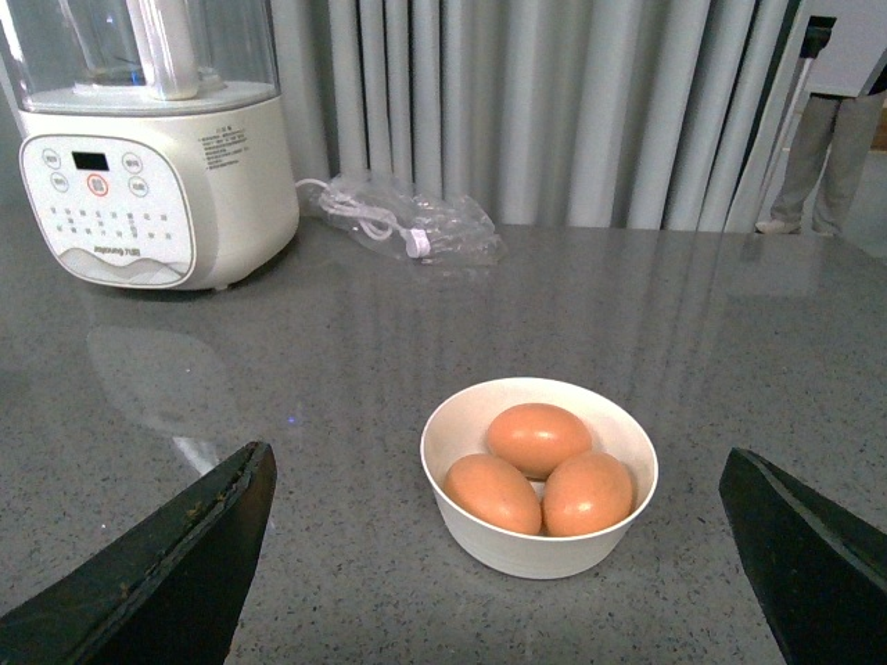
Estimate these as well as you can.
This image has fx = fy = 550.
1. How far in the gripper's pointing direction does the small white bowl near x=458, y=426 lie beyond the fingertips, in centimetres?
Approx. 16.9 cm.
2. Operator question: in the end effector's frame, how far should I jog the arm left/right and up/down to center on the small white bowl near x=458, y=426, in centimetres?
0.1 cm to the left; 12.8 cm down.
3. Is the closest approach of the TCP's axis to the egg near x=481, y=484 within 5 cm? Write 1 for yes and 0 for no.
0
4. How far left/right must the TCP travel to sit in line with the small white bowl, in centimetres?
0.1 cm to the left.
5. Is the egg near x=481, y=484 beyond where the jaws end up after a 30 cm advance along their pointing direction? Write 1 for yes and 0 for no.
0
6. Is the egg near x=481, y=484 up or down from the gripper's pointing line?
Down.
